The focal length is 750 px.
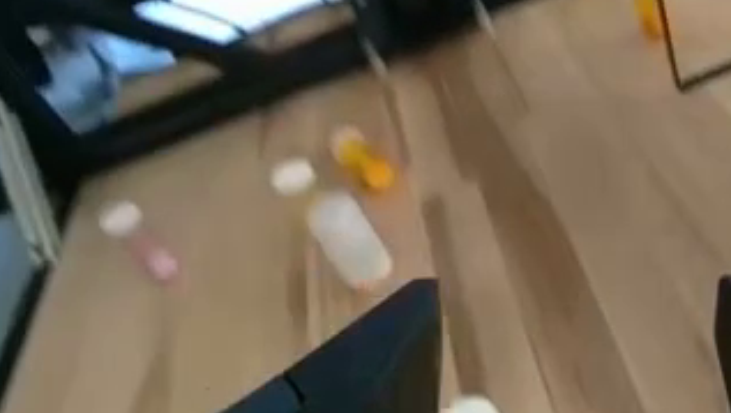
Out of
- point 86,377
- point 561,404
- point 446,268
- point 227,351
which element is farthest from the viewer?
point 86,377

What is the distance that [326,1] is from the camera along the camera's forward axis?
0.87 metres

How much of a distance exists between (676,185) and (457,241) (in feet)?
0.48

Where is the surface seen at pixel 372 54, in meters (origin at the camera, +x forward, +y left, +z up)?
(0.708, -0.009, 0.143)

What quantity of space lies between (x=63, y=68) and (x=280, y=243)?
324 millimetres

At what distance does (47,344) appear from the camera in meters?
0.61

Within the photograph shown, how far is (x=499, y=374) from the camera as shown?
0.41 m

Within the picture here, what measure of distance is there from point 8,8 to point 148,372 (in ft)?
1.14

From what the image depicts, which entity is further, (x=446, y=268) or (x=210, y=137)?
(x=210, y=137)

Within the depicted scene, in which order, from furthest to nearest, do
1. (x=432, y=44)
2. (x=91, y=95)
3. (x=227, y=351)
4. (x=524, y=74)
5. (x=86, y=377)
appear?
1. (x=91, y=95)
2. (x=432, y=44)
3. (x=524, y=74)
4. (x=86, y=377)
5. (x=227, y=351)

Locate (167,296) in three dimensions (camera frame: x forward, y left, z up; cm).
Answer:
(59.1, 14.1, -6.5)

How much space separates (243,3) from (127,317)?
498mm

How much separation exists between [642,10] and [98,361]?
48.0 cm

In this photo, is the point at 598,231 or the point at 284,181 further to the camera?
the point at 284,181

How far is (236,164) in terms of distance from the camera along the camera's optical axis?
68.8 cm

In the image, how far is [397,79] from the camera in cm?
68.2

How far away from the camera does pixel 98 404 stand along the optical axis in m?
0.53

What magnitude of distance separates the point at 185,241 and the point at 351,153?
152 mm

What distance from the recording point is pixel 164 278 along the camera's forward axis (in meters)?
0.61

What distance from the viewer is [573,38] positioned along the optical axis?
0.61 m

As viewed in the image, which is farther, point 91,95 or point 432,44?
point 91,95

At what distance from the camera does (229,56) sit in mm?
713

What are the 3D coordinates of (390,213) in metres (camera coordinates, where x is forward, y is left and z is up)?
(0.549, -0.021, -0.005)
